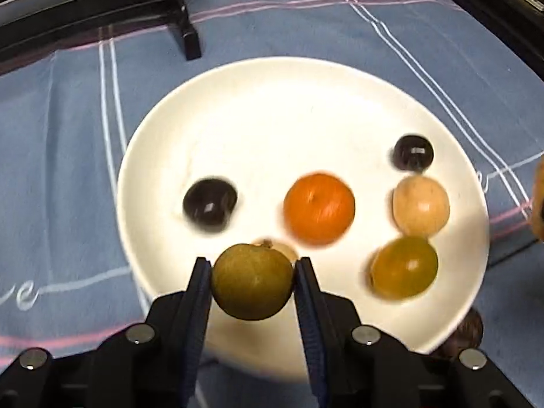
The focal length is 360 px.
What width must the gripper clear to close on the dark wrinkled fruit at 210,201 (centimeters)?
~3.0 cm
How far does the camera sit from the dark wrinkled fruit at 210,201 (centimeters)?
~21.4 cm
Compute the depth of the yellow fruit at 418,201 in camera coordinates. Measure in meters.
~0.221 m
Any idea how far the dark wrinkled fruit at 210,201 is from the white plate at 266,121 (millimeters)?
~102 mm
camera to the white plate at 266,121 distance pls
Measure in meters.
~0.289 m
